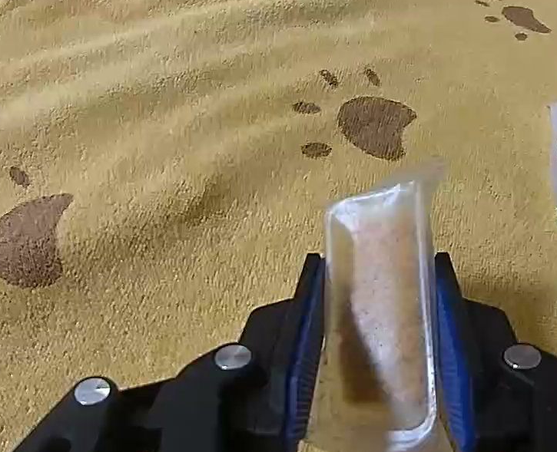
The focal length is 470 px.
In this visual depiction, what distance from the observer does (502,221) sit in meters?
0.188

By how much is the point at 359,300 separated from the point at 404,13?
241 mm

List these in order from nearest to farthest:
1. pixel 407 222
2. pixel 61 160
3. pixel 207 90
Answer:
1. pixel 407 222
2. pixel 61 160
3. pixel 207 90

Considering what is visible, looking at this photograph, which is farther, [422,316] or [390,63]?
[390,63]

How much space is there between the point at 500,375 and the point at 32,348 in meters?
0.136

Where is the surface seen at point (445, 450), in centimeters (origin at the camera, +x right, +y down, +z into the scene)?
(3.7, 5.6, 10.1)

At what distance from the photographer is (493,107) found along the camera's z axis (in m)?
0.234

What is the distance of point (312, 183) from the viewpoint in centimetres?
19.4

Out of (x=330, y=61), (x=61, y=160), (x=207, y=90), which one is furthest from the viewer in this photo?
(x=330, y=61)

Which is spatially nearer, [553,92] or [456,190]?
[456,190]

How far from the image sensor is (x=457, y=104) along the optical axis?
0.233m

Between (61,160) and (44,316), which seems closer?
(44,316)

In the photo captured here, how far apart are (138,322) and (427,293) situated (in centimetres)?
9.3

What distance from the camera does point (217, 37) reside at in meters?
0.239

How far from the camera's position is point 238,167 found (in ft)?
0.631

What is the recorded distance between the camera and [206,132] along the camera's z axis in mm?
200

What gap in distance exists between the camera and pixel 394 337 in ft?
0.351

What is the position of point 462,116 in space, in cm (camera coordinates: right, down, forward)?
(9.5, -5.6, 22.7)

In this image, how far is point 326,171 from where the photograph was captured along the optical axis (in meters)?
0.198

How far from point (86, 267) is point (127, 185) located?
0.039m

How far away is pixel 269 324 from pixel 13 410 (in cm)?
9.7

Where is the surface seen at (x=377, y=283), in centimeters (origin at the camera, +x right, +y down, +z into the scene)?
(2.4, 1.5, 11.5)

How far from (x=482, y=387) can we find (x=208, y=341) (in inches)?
3.86
